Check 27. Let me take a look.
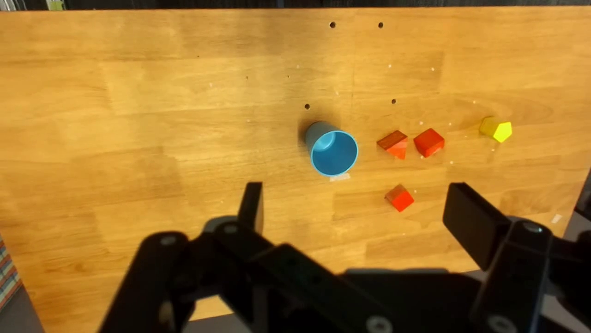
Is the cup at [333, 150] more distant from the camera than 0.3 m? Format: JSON {"value": true}
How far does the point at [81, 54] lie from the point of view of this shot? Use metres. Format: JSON {"value_m": 0.486}
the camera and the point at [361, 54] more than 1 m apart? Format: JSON {"value": false}
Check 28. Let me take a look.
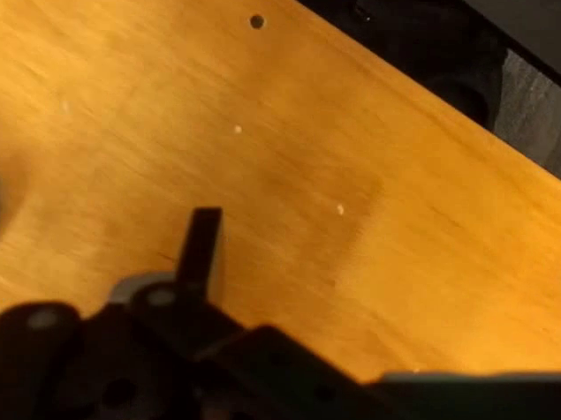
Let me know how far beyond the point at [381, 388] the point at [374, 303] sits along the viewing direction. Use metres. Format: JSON {"value_m": 0.338}
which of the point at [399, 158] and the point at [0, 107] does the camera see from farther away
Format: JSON {"value": "point at [399, 158]"}
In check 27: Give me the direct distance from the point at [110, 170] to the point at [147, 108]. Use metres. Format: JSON {"value_m": 0.126}
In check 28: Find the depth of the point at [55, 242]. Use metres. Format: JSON {"value_m": 0.388}
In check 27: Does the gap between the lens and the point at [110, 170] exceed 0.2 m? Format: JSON {"value": true}
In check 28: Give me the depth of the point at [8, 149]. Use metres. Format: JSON {"value_m": 0.383}
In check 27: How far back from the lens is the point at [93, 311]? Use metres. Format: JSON {"value_m": 0.658}
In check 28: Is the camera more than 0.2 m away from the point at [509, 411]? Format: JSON {"value": false}
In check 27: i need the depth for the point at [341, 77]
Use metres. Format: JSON {"value_m": 0.574}
